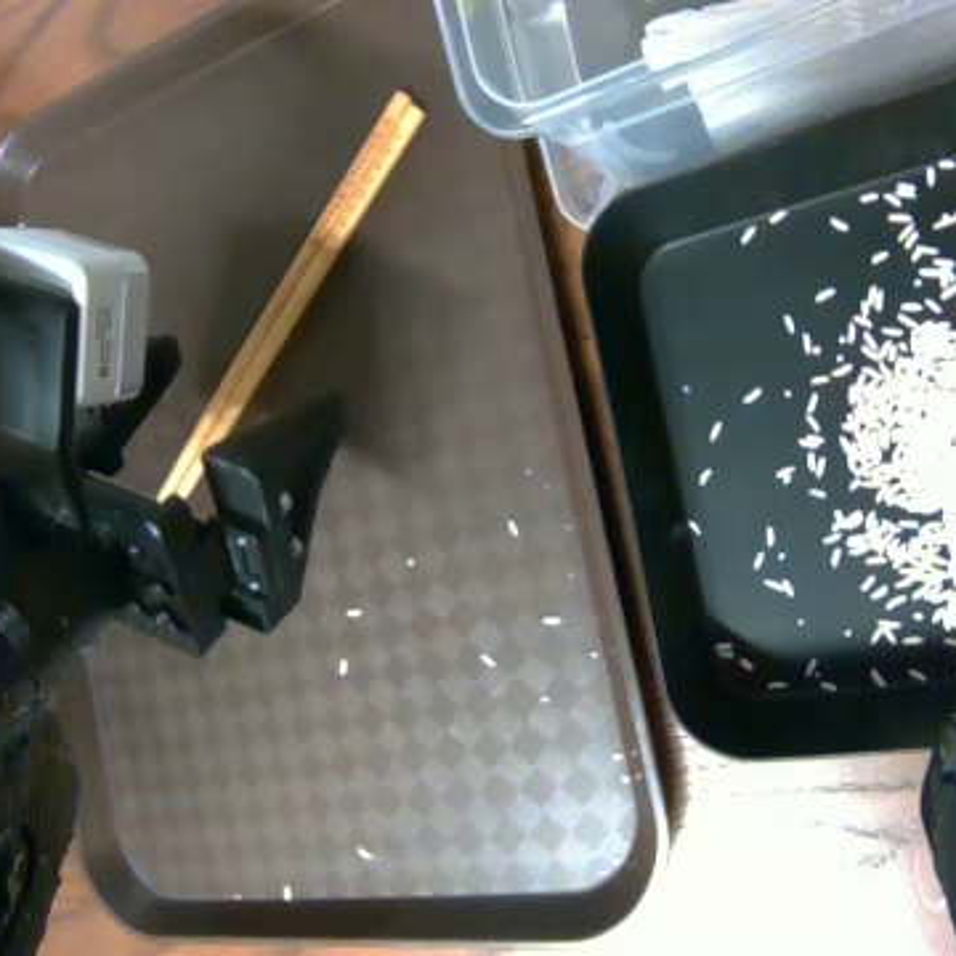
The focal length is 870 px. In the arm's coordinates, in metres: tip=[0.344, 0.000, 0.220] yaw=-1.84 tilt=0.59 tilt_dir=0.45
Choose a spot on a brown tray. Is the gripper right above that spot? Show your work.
Brown tray: at (423, 787)
Going straight down, the gripper lands at: (754, 578)
Gap right in the picture ≈ -0.133 m
Gap up in the picture ≈ -0.094 m
Picture right, in the arm's axes = (cos(yaw), sin(yaw)) = (cos(-1.84), sin(-1.84)) = (-0.266, -0.964)
Picture up, in the arm's axes = (-sin(yaw), cos(yaw)) = (0.964, -0.266)
Move = gap right · picture right + gap up · picture up = -0.133 · (-0.266, -0.964) + (-0.094) · (0.964, -0.266) = (-0.055, 0.153) m
Target = tip + move = (0.344, 0.000) + (-0.055, 0.153) = (0.289, 0.153) m
Distance to move = √((-0.055)² + 0.153²) = 0.163 m
Lined up (within 0.02 m)? 0.163 ≥ 0.02, so no
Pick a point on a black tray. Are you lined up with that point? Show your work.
Black tray: at (689, 301)
Going straight down, the gripper lands at: (754, 578)
Gap right in the picture ≈ -0.023 m
Gap up in the picture ≈ 0.099 m
Picture right, in the arm's axes = (cos(yaw), sin(yaw)) = (cos(-1.84), sin(-1.84)) = (-0.266, -0.964)
Picture up, in the arm's axes = (-sin(yaw), cos(yaw)) = (0.964, -0.266)
Move = gap right · picture right + gap up · picture up = -0.023 · (-0.266, -0.964) + 0.099 · (0.964, -0.266) = (0.102, -0.004) m
Target = tip + move = (0.344, 0.000) + (0.102, -0.004) = (0.446, -0.004) m
Distance to move = √(0.102² + (-0.004)²) = 0.102 m
Lined up (within 0.02 m)? 0.102 ≥ 0.02, so no
